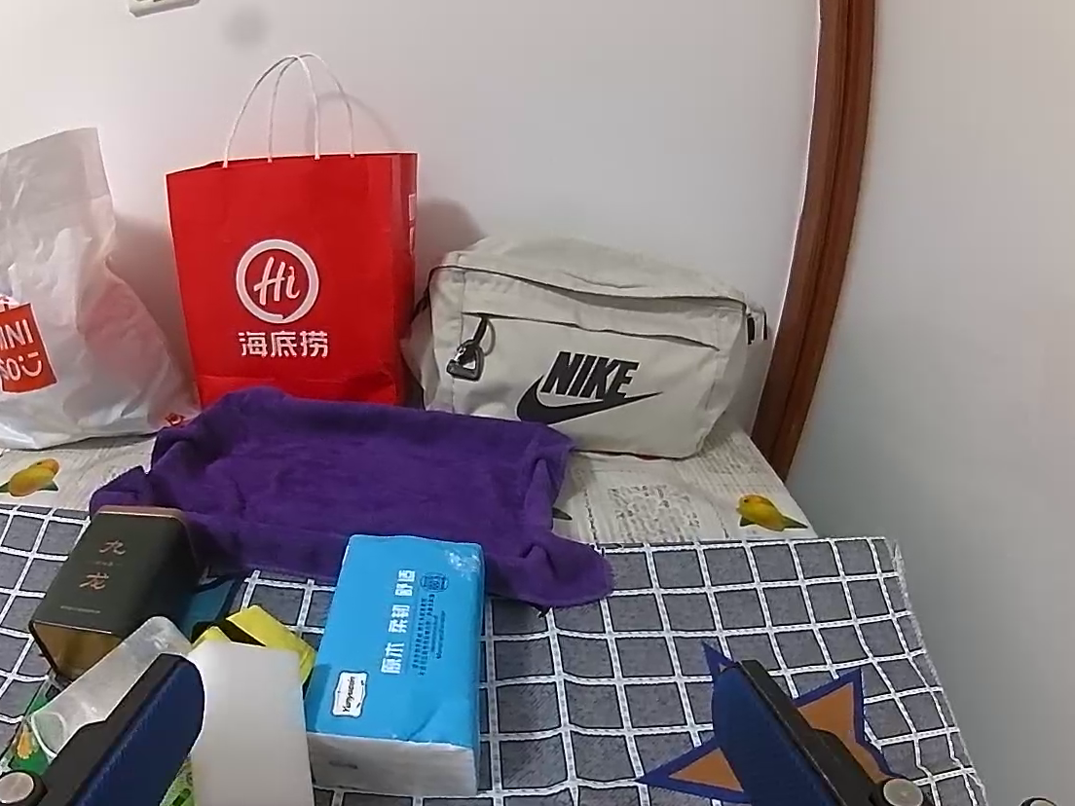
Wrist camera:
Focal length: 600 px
Q1. Grasp planning: width of the blue tissue pack in millimeters? A rough figure will do.
A1. 87 mm

Q2. How much distance separates the camera from the white sponge block in millimeters? A rough figure will do.
A2. 245 mm

Q3. Between the purple towel at 276,479 and the blue tissue pack, what's closest to the camera?
A3. the blue tissue pack

